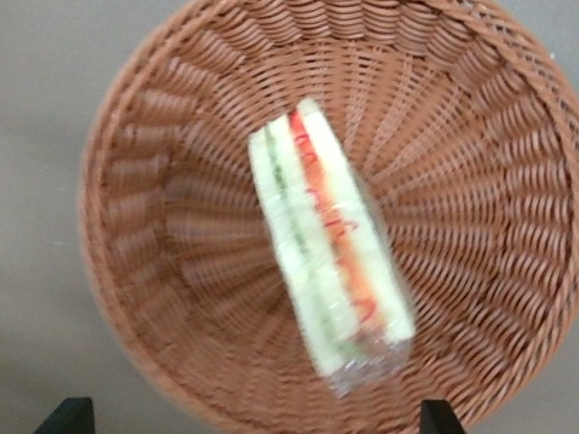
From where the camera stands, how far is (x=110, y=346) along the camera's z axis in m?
0.40

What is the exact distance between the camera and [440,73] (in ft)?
1.07

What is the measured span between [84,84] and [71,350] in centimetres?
19.0

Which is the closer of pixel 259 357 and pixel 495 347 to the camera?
pixel 495 347

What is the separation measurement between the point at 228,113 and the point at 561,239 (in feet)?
0.69

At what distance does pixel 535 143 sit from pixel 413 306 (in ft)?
0.42

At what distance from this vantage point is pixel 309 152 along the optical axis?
29.7 cm

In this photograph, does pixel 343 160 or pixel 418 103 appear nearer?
pixel 343 160

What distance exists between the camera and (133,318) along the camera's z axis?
1.117 ft

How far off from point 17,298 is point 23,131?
120 mm

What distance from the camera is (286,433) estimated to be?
35.0cm

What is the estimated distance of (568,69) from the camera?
0.33 m

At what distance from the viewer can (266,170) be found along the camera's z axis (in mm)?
306

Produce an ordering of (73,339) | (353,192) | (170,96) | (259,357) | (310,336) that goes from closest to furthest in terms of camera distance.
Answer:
(310,336)
(353,192)
(170,96)
(259,357)
(73,339)

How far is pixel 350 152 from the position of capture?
0.34m

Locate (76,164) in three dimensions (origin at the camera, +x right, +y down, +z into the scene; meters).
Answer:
(-0.142, -0.035, 0.371)

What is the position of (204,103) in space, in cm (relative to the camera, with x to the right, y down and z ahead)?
(-5.3, -7.0, 34.5)

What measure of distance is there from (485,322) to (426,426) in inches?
9.09

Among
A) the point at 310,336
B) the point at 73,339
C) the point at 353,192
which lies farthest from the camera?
the point at 73,339

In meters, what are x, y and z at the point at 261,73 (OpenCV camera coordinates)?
(-0.017, -0.087, 0.337)

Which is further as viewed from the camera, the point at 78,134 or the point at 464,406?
the point at 78,134

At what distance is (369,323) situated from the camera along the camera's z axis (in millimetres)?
247

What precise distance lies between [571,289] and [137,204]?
0.855ft
